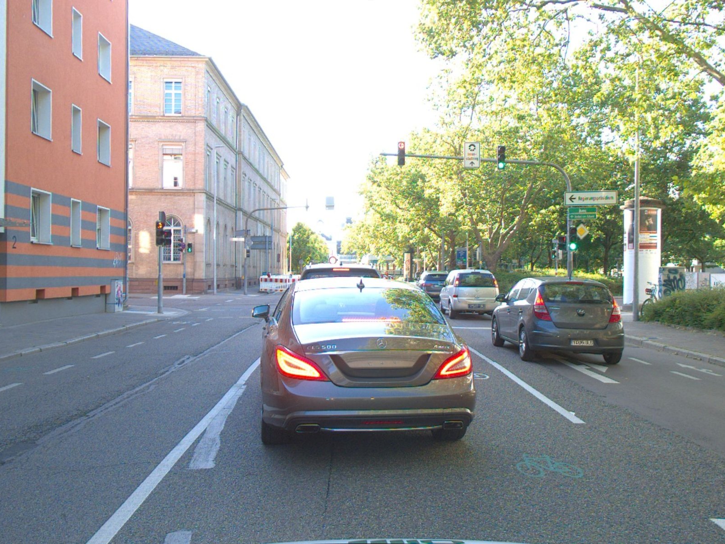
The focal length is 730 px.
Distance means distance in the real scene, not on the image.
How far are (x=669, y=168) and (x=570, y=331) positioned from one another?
1550 inches

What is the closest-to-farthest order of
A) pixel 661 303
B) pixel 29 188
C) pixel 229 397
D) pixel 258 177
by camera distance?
pixel 229 397 < pixel 29 188 < pixel 661 303 < pixel 258 177

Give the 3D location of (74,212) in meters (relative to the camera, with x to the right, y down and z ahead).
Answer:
(-8.93, -1.75, 22.72)

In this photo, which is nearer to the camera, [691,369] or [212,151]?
[691,369]

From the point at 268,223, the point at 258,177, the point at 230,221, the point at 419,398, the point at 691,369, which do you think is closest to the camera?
the point at 419,398

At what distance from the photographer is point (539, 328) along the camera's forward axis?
40.9 ft

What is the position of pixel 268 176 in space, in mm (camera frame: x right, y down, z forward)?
(-9685, -9475, 75860)

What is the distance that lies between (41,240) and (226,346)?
8349mm

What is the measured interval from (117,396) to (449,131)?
41459 mm

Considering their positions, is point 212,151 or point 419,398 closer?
point 419,398

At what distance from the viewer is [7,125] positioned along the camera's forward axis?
58.7 feet

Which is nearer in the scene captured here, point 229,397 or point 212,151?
point 229,397

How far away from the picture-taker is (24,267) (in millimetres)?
18776

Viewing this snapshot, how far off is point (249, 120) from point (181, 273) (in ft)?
66.1

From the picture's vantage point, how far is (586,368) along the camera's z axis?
12.0m

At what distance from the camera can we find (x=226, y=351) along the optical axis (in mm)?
14198

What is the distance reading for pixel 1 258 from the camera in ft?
58.8

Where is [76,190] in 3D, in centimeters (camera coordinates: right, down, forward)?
(-870, -236, 2229)

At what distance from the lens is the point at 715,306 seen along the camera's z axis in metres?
18.8

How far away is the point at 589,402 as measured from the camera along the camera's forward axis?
28.8ft

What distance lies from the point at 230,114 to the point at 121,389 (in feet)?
151

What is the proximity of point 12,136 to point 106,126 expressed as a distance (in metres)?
7.15

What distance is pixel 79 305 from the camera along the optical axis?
23.0 metres
